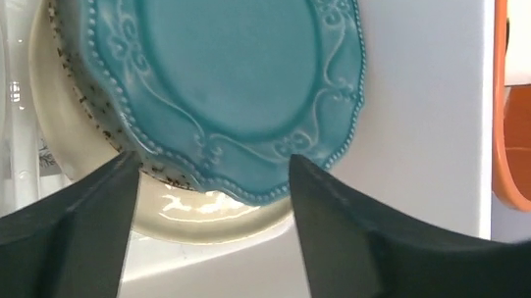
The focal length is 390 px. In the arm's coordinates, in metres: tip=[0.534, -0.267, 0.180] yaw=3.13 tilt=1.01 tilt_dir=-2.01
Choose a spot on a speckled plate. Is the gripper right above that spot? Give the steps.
Speckled plate: pixel (93, 99)
Going straight down, the gripper lands at: (173, 154)
Error right in the image: about -0.032 m
Error up in the image: about 0.025 m
Image right, in the arm's axes = (cos(yaw), sin(yaw)) = (cos(3.13), sin(3.13)) = (-1.000, 0.012)
Image up, in the arm's axes = (-sin(yaw), cos(yaw)) = (-0.012, -1.000)
Move = error right * image right + error up * image up = -0.032 * (-1.000, 0.012) + 0.025 * (-0.012, -1.000) = (0.032, -0.025) m
Goal = tip + move = (0.534, -0.267) + (0.032, -0.025) = (0.566, -0.292) m
Distance to move = sqrt(0.032^2 + (-0.025)^2) = 0.041 m
Lined up (within 0.02 m)? 0.041 >= 0.02, so no
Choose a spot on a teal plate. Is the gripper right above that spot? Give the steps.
Teal plate: pixel (222, 40)
Going straight down, the gripper lands at: (173, 154)
Error right in the image: about 0.040 m
Error up in the image: about 0.060 m
Image right, in the arm's axes = (cos(yaw), sin(yaw)) = (cos(3.13), sin(3.13)) = (-1.000, 0.012)
Image up, in the arm's axes = (-sin(yaw), cos(yaw)) = (-0.012, -1.000)
Move = error right * image right + error up * image up = 0.040 * (-1.000, 0.012) + 0.060 * (-0.012, -1.000) = (-0.041, -0.060) m
Goal = tip + move = (0.534, -0.267) + (-0.041, -0.060) = (0.493, -0.327) m
Distance to move = sqrt((-0.041)^2 + (-0.060)^2) = 0.073 m
Lined up (within 0.02 m)? 0.073 >= 0.02, so no
